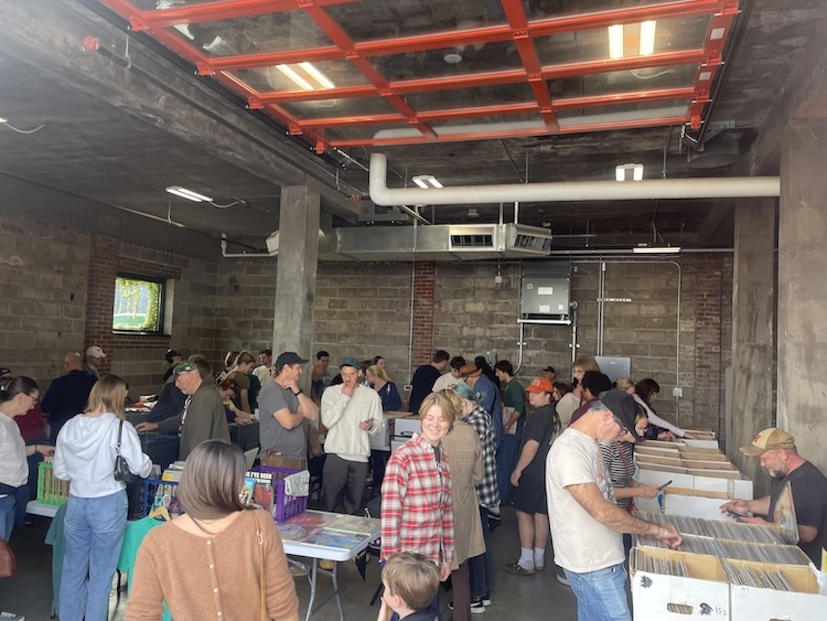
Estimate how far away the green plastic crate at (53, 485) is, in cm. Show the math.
Edge pixels: (50, 461), (50, 505)
Physical size ≈ 29.0 cm
Size in the image = 505 - 461 = 44 px
Focal length ≈ 630 px
Distance = focal length · physical size / size in the image = 630 · 29.0 / 44 = 415.2 cm
